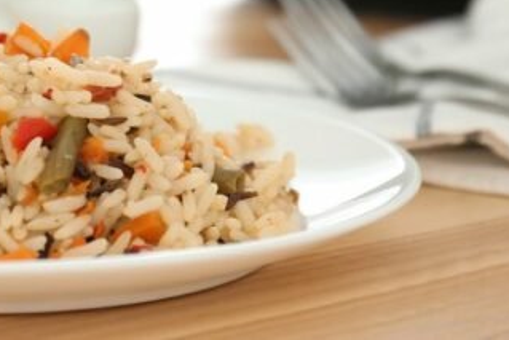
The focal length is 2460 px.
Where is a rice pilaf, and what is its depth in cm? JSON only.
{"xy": [2, 163], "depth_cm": 72.7}
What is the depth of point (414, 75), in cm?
102.3
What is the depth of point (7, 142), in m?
0.726
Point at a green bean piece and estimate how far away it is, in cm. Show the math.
Position in the image: (63, 155)
Opposite edges: (48, 193), (77, 118)
Span in pixels = √((77 − 48)² + (193 − 118)²) = 80 px
Physical span ≈ 2.3 cm
Depth = focal length × physical span ÷ span in pixels = 2460 × 2.3 ÷ 80 = 70.7 cm
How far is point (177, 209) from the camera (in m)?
0.720
